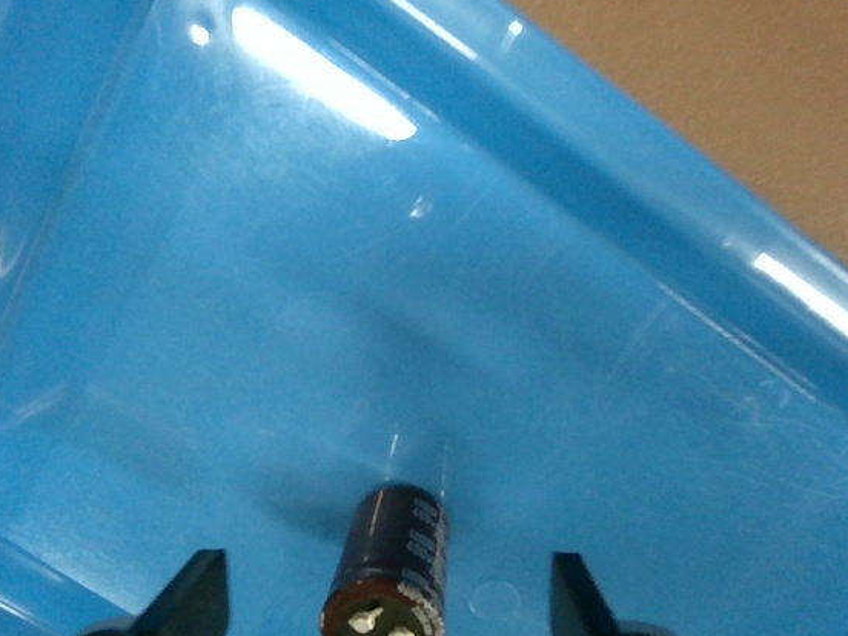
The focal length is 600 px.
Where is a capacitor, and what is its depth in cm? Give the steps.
Pixel: (392, 573)
Endpoints: (333, 579), (444, 582)
Size in the image = √((444 - 333)² + (582 - 579)²) = 111 px
Physical size ≈ 2.8 cm
Distance from the camera = focal length · physical size / size in the image = 600 · 2.8 / 111 = 15.1 cm
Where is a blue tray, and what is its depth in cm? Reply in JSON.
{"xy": [392, 220], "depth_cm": 15.8}
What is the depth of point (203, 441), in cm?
18.2
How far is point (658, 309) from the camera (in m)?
0.160
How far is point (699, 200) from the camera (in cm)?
12.5
